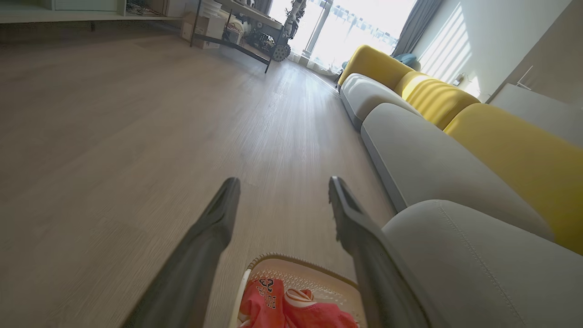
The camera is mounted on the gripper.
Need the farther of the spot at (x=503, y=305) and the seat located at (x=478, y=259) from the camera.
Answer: The seat located at (x=478, y=259)
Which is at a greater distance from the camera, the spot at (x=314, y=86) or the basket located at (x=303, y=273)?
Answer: The spot at (x=314, y=86)
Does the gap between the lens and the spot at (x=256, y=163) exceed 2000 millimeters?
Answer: No
